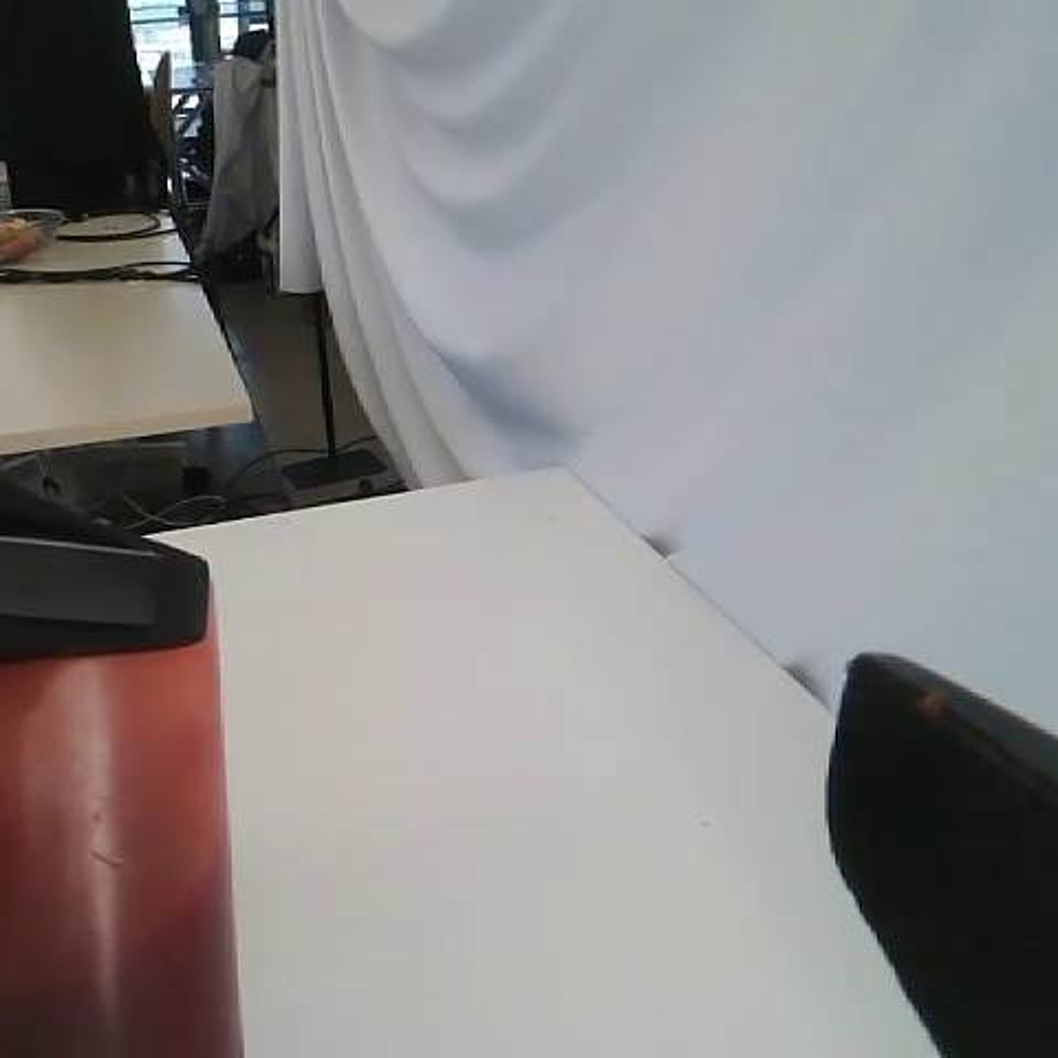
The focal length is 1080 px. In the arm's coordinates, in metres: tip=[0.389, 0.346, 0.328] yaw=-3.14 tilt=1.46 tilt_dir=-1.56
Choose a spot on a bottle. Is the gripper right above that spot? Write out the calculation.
Bottle: at (84, 838)
Where the gripper would land: below the image
Error right in the image: about -0.070 m
Error up in the image: about 0.090 m
Image right, in the arm's axes = (cos(yaw), sin(yaw)) = (cos(-3.14), sin(-3.14)) = (-1.000, -0.002)
Image up, in the arm's axes = (-sin(yaw), cos(yaw)) = (0.002, -1.000)
Move = error right * image right + error up * image up = -0.070 * (-1.000, -0.002) + 0.090 * (0.002, -1.000) = (0.070, -0.090) m
New position = tip + move = (0.389, 0.346) + (0.070, -0.090) = (0.459, 0.256) m
Distance to move = sqrt(0.070^2 + (-0.090)^2) = 0.114 m
Lined up (within 0.02 m)? 0.114 >= 0.02, so no
